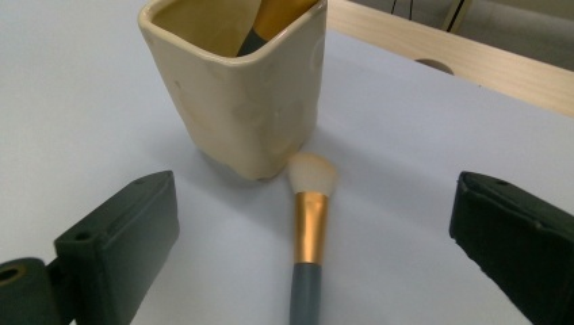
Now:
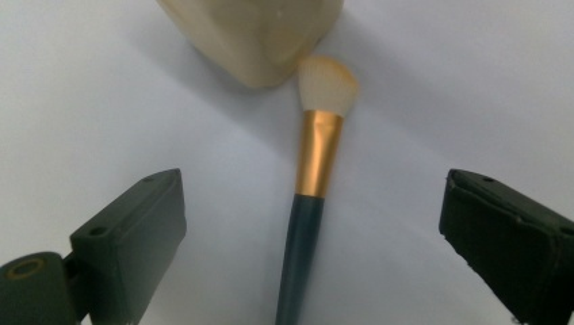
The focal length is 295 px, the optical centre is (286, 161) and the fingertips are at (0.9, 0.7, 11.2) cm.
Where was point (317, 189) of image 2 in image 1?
[314, 256]
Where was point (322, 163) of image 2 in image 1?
[316, 234]
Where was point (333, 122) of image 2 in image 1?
[321, 200]
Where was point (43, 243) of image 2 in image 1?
out of view
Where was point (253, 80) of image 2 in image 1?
[253, 173]
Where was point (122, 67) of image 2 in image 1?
[136, 171]
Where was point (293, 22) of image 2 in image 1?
[284, 123]
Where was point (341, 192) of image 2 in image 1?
[335, 263]
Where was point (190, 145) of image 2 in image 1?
[193, 232]
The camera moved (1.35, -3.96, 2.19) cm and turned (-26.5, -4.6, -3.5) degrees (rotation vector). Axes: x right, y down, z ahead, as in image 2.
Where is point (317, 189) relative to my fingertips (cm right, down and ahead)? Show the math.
In image 1: (314, 256)
Lens distortion: small
With the camera's turn undone = (314, 256) rotated by (26.5, 4.6, 3.5) degrees = (335, 119)
Shift in y = 119 - 189 = -70 px
Pixels from centre = 119 - 161 = -42 px
Depth = (focal length * move down - pixels from centre * move ahead) / shift = (295 * (-3.96) - (-42) * 2.19) / (-70) = (-1168.2 - (-91.98)) / (-70) = -1076.22 / (-70) = 15.4 cm
Right of the camera = (x - centre x) * depth / focal length = (317 - 286) * 15.4 / 295 = 1.6 cm
Down from the camera = (y - centre y) * depth / focal length = (189 - 161) * 15.4 / 295 = 1.5 cm
Offset = (right, down, depth) - fingertips = (1.6, 1.5, 15.4) - (0.9, 0.7, 11.2) = (0.7, 0.8, 4.2) cm
Between the fingers? no
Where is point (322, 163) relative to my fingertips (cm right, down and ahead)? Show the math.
In image 1: (316, 234)
Lens distortion: small
With the camera's turn undone = (316, 234) rotated by (26.5, 4.6, 3.5) degrees = (340, 98)
Shift in y = 98 - 163 = -65 px
Pixels from centre = 98 - 161 = -63 px
Depth = (focal length * move down - pixels from centre * move ahead) / shift = (295 * (-3.96) - (-63) * 2.19) / (-65) = (-1168.2 - (-137.97)) / (-65) = -1030.23 / (-65) = 15.8 cm
Right of the camera = (x - centre x) * depth / focal length = (322 - 286) * 15.8 / 295 = 1.9 cm
Down from the camera = (y - centre y) * depth / focal length = (163 - 161) * 15.8 / 295 = 0.1 cm
Offset = (right, down, depth) - fingertips = (1.9, 0.1, 15.8) - (0.9, 0.7, 11.2) = (1.0, -0.6, 4.6) cm
Between the fingers? no
